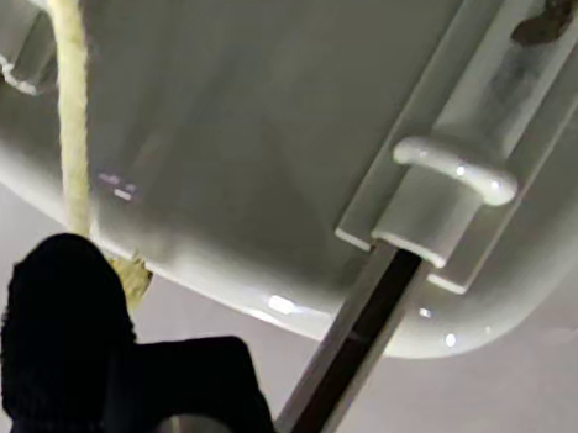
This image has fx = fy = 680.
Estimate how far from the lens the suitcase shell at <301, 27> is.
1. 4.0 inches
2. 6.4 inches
2. 6.4 inches
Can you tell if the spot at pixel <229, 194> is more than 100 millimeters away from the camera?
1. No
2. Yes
2. Yes
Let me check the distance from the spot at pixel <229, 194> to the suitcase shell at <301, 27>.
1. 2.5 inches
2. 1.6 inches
2. 1.6 inches
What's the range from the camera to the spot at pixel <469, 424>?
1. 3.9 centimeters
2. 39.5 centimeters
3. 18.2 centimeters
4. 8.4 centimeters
2. 39.5 centimeters
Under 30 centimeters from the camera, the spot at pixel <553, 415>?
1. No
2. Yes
1. No
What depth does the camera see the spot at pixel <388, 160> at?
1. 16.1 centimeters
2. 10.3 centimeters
1. 16.1 centimeters
